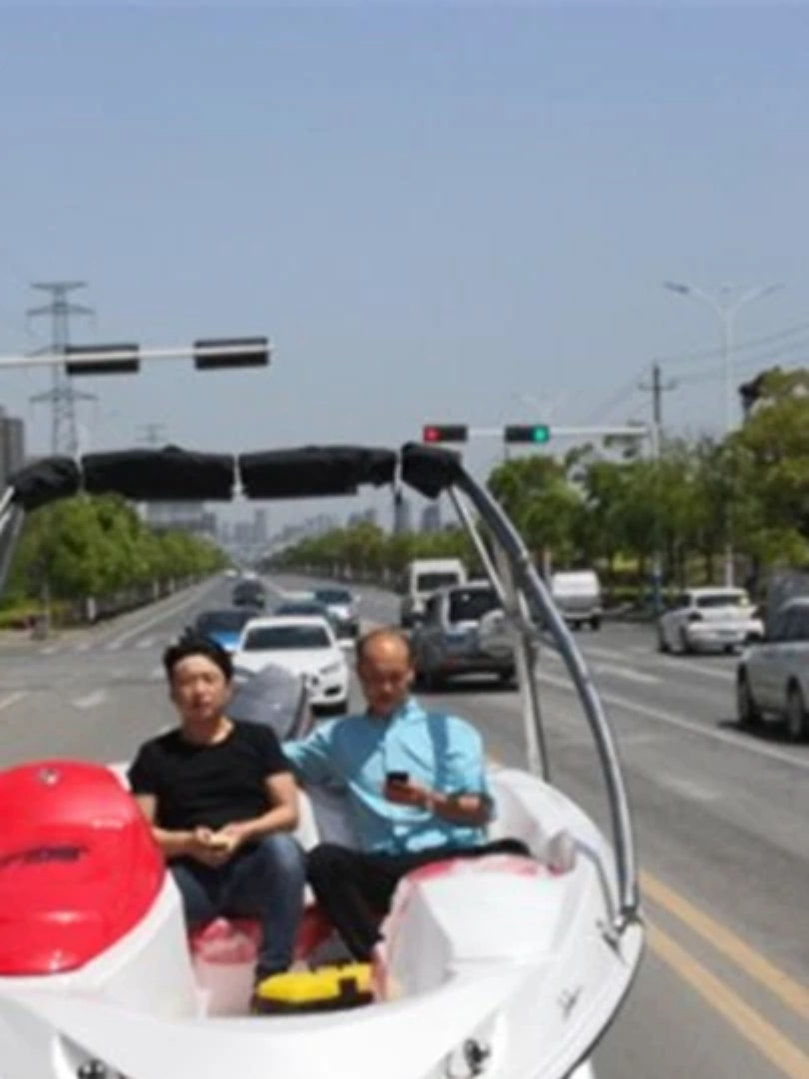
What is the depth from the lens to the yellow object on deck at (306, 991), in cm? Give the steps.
Edges: (253, 996), (375, 982)
Real span across the view ~ 35.4 cm
Span in the image = sqrt((375 - 253)**2 + (996 - 982)**2) = 123 px
Focal length ~ 2340 px
Depth = focal length * real span / span in the image = 2340 * 35.4 / 123 = 673.5 cm
